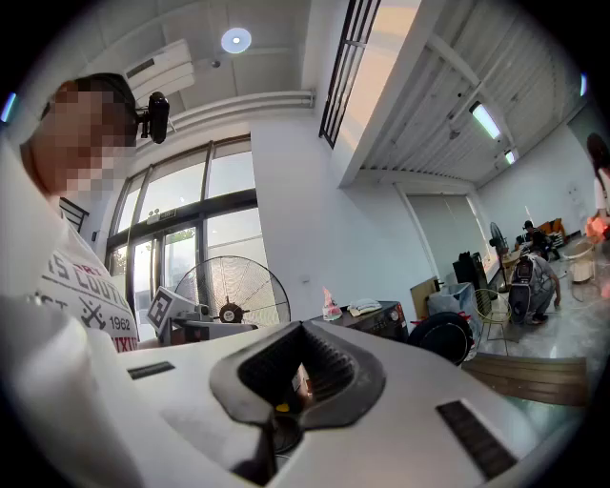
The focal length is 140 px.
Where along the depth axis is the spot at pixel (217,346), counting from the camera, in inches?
2.5 in or so.
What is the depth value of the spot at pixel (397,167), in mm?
Looks like 2061 mm.
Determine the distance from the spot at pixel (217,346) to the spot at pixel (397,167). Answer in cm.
Best guess: 299.6 cm.
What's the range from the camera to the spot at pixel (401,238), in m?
Somewhere near 1.845 m.
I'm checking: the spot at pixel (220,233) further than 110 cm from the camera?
Yes
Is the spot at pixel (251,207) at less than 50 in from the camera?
No
